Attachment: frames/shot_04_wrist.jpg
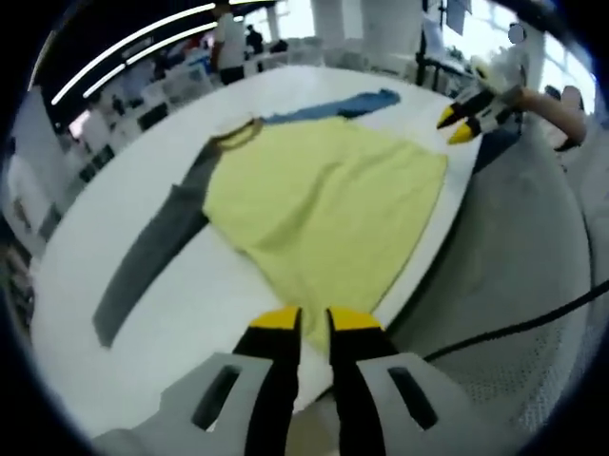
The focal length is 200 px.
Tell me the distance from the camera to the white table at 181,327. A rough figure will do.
7 inches.
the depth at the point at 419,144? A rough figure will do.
14 inches.
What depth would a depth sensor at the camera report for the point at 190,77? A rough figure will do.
45 inches.
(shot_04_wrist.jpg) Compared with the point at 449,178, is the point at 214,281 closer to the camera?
Yes.
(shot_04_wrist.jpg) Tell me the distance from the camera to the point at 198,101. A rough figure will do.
30 inches.
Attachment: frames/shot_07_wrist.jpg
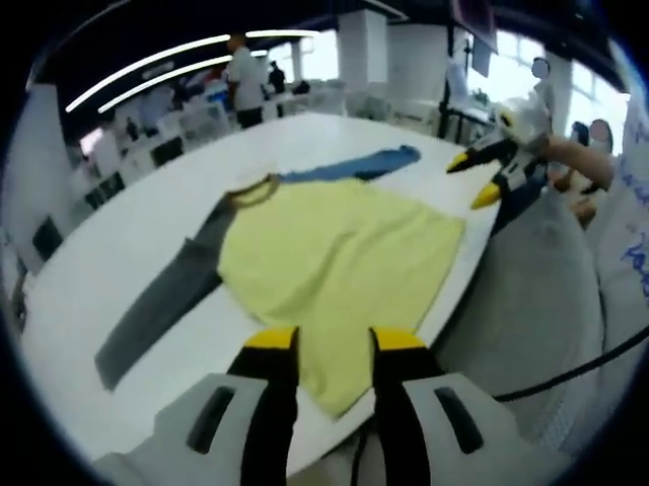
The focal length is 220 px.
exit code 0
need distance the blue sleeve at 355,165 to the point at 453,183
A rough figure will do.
10 inches.
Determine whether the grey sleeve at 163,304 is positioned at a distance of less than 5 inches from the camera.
No.
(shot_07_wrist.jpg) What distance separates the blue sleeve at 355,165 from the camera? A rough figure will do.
21 inches.
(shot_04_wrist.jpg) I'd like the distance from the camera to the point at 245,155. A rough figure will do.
14 inches.
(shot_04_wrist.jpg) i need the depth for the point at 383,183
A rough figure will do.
11 inches.
